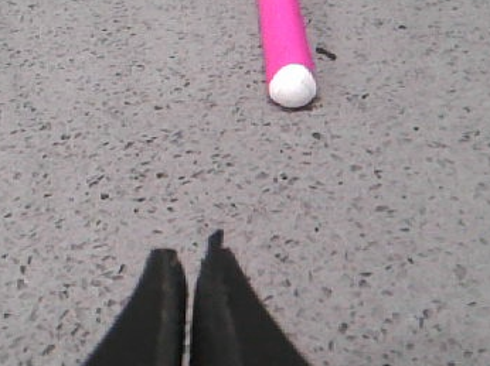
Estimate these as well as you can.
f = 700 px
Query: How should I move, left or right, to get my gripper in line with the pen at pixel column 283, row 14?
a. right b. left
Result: a.
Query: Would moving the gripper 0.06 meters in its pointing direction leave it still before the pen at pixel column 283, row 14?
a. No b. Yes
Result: b.
